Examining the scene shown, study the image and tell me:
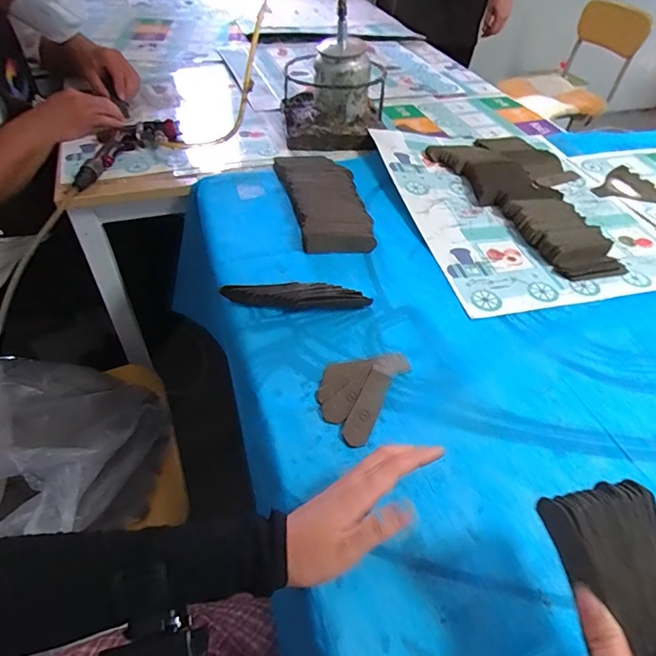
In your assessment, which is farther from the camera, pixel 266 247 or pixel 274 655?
pixel 266 247

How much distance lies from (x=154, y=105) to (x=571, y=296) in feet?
2.794

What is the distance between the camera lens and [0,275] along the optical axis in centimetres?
84.6

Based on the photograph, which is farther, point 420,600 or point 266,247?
point 266,247

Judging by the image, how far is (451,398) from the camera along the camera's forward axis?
0.483m

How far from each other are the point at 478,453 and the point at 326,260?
318 millimetres

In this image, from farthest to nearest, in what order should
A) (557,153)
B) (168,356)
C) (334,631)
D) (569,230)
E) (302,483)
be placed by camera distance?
(168,356) → (557,153) → (569,230) → (302,483) → (334,631)

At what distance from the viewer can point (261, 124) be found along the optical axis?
89.4 cm

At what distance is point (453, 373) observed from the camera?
19.91 inches

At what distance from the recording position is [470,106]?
1008 mm

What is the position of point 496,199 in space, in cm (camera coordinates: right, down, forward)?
(26.8, -20.5, 72.0)

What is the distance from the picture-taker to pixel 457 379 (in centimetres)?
50.0

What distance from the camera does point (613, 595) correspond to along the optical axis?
0.277 m

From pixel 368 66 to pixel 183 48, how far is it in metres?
0.566

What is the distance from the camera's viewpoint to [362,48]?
0.788 m

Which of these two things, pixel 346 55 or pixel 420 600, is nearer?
pixel 420 600

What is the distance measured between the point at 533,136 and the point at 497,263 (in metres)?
0.443

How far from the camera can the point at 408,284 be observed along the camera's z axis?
23.58 inches

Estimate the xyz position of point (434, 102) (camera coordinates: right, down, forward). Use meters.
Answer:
(0.237, -0.504, 1.013)

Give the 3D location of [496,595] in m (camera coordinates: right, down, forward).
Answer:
(0.132, 0.209, 0.355)

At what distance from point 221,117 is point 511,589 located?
104.1 cm

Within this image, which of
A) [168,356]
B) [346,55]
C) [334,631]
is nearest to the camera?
[334,631]

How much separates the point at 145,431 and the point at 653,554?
26.93 inches
